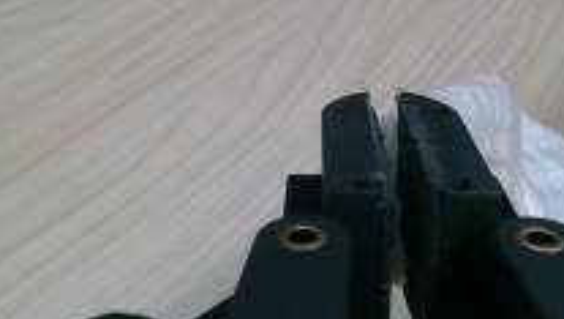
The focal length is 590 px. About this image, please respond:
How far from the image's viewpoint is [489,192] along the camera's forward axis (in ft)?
0.249

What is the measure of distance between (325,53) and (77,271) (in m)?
0.186

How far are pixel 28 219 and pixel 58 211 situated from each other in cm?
1.2

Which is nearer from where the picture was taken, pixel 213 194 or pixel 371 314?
pixel 371 314

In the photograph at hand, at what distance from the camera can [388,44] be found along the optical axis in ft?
1.204

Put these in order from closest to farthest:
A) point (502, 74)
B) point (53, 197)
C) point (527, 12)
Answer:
point (53, 197), point (502, 74), point (527, 12)

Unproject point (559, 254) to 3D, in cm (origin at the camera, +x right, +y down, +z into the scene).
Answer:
(3.2, 1.1, 6.7)

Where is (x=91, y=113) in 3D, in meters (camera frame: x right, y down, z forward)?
(-0.098, -0.025, 0.314)

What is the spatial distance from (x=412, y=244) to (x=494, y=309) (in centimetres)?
1.7

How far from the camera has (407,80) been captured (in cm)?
34.6

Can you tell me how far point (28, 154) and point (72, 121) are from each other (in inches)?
1.07

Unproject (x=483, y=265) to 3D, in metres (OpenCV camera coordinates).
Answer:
(0.026, 0.014, 0.075)

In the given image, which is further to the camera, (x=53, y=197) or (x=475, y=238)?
(x=53, y=197)

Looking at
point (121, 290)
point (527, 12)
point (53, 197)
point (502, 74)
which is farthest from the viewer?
point (527, 12)

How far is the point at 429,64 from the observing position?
0.358 meters

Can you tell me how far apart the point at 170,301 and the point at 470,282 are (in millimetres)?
189

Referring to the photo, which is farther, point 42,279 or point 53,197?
point 53,197

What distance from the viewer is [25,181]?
284 mm

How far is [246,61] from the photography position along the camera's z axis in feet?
1.142

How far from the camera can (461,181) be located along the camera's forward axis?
79mm

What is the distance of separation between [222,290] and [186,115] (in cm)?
10.3

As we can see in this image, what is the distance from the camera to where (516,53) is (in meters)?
0.371

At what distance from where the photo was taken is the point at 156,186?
28.6 centimetres
